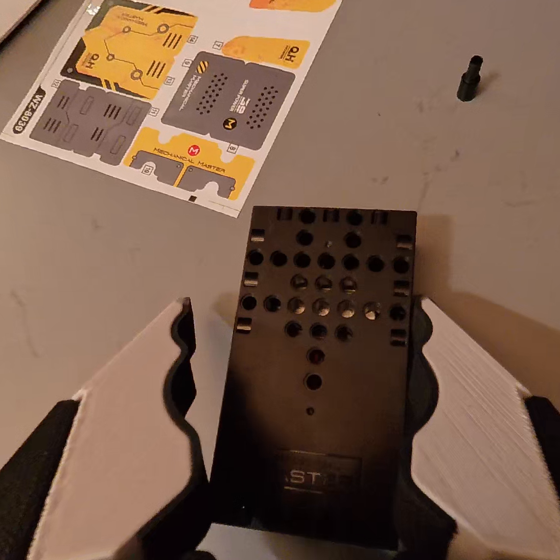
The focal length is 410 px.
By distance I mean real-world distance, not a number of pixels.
How much distance lies between the point at column 518, row 365 and the point at column 61, row 484, point to point? Reply in plain English.
Answer: The distance from the point at column 518, row 365 to the point at column 61, row 484 is 139 millimeters.
Which lies at the greater depth: the grey table at column 559, row 327 or the loose pin at column 470, row 78? Reply in plain English.
Answer: Of the grey table at column 559, row 327 and the loose pin at column 470, row 78, the one farther from the camera is the loose pin.
Could you estimate how far the point at column 358, row 464 is from the camera? Reply in plain English.
Answer: Relative to the camera, the point at column 358, row 464 sits at a depth of 112 millimeters.
